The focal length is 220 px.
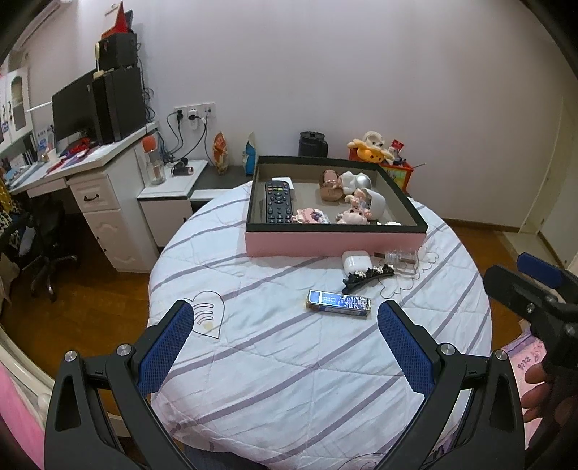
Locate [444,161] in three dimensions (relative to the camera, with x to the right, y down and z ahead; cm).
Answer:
(114.2, -54.0, 120.6)

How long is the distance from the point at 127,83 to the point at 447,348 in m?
1.315

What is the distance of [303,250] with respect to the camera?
31.2 cm

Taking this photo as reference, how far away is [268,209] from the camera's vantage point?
1.164 ft

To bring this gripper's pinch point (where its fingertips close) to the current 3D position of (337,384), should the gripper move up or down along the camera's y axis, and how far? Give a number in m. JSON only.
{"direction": "down", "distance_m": 0.115}

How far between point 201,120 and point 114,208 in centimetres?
65.4

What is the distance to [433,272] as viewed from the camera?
29.8 centimetres

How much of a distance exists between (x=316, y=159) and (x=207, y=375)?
0.441 metres

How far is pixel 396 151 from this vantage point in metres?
1.128

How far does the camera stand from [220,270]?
29.3 centimetres

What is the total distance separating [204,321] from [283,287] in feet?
0.352

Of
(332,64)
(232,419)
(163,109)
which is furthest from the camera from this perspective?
(163,109)

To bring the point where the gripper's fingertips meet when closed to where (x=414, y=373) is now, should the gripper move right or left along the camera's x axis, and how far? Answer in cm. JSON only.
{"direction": "right", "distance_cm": 5.2}

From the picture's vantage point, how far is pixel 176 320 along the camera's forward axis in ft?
0.289

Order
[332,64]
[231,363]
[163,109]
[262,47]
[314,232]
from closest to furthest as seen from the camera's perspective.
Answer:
[231,363] < [314,232] < [262,47] < [332,64] < [163,109]

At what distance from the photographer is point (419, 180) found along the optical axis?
4.345 ft

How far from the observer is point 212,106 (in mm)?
1014

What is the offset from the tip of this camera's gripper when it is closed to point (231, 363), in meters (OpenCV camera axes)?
(-0.054, 0.096, 0.070)

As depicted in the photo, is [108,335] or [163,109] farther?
[163,109]

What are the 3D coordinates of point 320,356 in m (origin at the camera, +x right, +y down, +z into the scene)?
(0.039, 0.126, 0.212)

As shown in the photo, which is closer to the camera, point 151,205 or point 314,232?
point 314,232

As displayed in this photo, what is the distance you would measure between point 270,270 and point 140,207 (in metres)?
1.016

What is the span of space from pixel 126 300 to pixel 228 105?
1.211 meters

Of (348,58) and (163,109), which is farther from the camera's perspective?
(163,109)

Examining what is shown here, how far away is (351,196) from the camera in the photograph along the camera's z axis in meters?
0.378

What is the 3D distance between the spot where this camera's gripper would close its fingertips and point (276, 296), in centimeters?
14.4

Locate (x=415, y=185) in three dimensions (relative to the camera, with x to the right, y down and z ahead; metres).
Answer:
(0.940, -0.370, 1.352)
